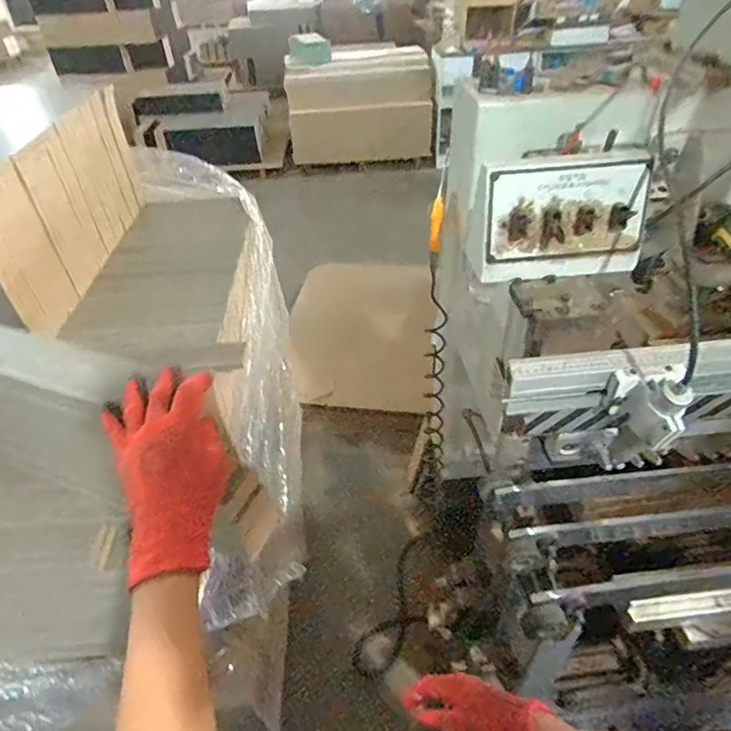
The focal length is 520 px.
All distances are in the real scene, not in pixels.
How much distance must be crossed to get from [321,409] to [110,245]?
1037mm

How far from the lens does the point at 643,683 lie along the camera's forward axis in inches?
40.83

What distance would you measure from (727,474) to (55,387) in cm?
100.2

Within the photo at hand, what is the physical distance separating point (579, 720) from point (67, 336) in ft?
4.161

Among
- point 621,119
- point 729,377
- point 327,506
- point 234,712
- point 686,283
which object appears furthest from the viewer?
point 327,506

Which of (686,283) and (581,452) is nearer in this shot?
(581,452)

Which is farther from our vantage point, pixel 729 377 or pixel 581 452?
pixel 581 452

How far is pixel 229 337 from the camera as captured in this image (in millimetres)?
1069

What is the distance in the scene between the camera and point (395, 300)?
229.1cm

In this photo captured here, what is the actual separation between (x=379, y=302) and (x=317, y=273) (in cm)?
32.2

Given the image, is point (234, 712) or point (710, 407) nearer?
point (710, 407)

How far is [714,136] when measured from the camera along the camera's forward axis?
89.6 cm

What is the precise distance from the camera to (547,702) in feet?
3.493

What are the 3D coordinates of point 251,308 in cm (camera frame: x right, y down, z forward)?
(-26.7, -13.4, 121.5)

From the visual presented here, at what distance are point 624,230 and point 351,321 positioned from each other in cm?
177.7

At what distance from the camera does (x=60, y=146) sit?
3.459 feet

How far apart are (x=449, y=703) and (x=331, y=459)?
1.446 meters

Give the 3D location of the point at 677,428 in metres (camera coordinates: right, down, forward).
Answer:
(0.390, 0.079, 0.650)

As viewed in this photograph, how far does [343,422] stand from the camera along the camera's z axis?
6.725 ft

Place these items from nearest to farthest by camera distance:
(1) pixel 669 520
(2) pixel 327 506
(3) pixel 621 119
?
(1) pixel 669 520
(3) pixel 621 119
(2) pixel 327 506

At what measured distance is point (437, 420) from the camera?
1545 mm

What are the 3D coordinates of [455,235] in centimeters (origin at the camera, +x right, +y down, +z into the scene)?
(20.0, -29.2, 116.4)

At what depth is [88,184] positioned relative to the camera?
1.164 m
